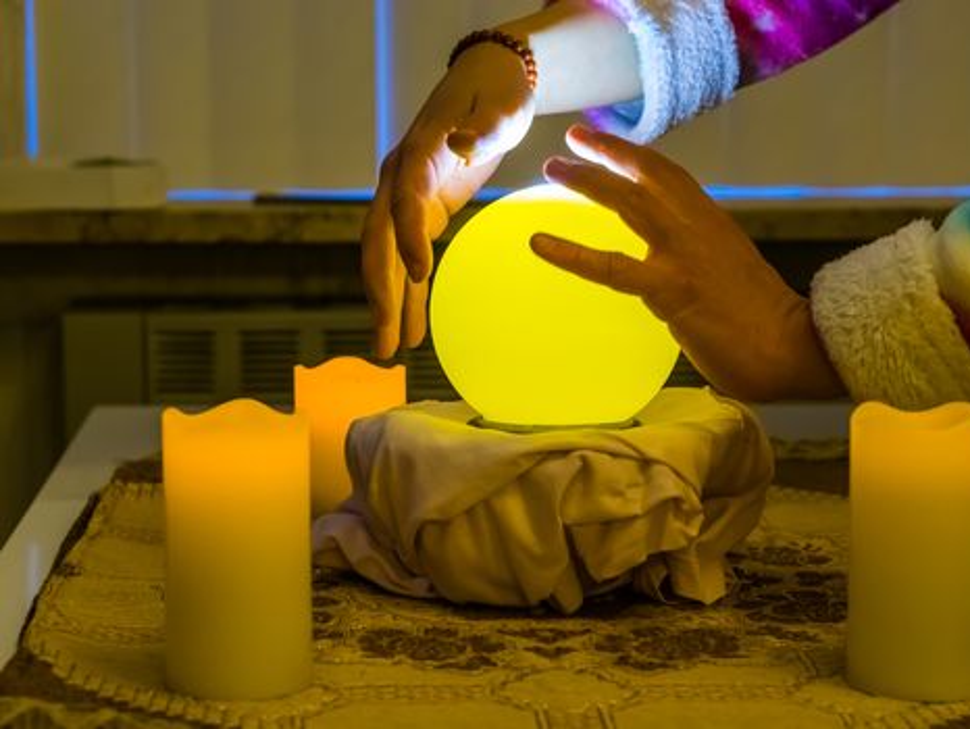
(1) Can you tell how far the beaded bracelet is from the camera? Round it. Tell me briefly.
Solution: About 1.8 m.
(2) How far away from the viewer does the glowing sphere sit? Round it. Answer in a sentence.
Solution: It's about 1.6 m away.
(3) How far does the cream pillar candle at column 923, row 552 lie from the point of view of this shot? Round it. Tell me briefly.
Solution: 1.5 m.
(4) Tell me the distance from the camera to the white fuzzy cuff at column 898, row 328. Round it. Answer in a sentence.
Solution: Its depth is about 1.5 m.
